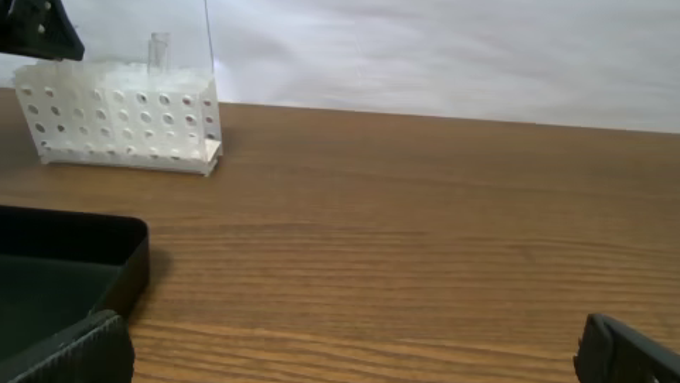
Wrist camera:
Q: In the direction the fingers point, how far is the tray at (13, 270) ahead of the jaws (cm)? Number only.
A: 20.1
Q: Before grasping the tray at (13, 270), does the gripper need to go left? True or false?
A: true
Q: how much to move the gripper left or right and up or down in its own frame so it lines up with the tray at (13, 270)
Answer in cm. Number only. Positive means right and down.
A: [-25.9, 13.7]
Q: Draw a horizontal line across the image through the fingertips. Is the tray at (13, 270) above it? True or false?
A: true
